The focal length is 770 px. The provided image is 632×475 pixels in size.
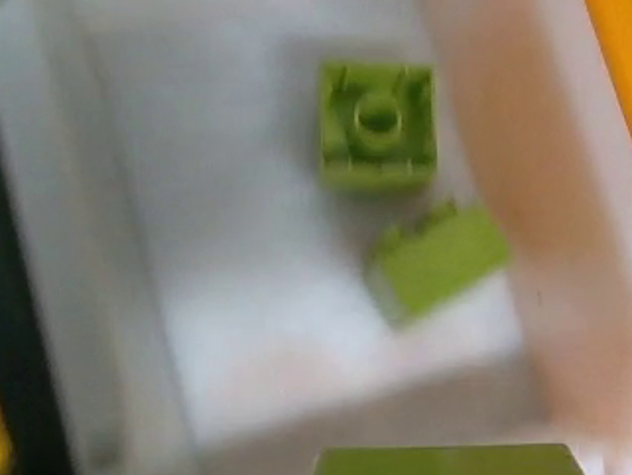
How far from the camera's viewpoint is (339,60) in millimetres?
234

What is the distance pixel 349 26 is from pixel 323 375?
0.345 ft

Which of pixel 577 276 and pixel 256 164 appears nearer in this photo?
pixel 577 276

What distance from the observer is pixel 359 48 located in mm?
235

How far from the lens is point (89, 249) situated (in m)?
0.147

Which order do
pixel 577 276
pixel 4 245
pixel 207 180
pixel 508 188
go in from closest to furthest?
pixel 4 245
pixel 577 276
pixel 508 188
pixel 207 180

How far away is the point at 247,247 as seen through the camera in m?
0.223

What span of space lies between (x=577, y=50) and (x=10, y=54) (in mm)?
112

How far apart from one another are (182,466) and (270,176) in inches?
3.33

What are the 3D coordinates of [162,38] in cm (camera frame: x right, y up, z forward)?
(-4.4, 5.8, 23.2)

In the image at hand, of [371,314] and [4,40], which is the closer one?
[4,40]

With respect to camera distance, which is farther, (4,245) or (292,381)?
(292,381)

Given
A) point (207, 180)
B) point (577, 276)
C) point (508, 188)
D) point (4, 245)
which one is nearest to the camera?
point (4, 245)

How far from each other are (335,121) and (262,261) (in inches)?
1.75

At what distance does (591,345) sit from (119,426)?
10.8 centimetres

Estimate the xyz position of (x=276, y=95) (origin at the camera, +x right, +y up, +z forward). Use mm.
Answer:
(-11, 42, 231)

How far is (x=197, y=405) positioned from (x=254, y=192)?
6.1 centimetres

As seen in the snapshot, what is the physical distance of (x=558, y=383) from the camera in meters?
0.206

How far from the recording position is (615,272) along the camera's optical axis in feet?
0.518

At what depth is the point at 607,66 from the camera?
6.22 inches

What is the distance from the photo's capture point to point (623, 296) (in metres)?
0.156

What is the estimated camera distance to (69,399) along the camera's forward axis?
0.461ft

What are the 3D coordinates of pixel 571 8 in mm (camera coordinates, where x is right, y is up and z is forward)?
(55, 49, 159)
